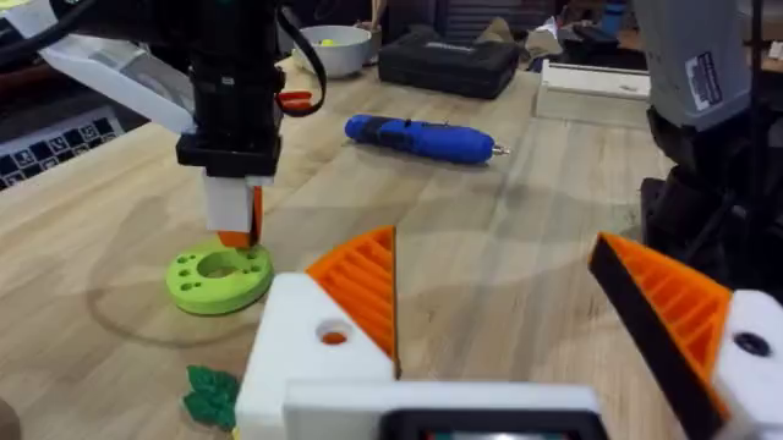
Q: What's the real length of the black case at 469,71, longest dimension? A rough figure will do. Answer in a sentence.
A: Measured along its longest side, the black case at 469,71 is about 25 cm.
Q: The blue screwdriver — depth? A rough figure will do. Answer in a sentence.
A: Seen from the camera, the blue screwdriver lies at a depth of 57 cm.
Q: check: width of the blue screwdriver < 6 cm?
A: yes
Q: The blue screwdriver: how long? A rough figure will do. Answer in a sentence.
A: At its longest, the blue screwdriver measures roughly 23 cm.
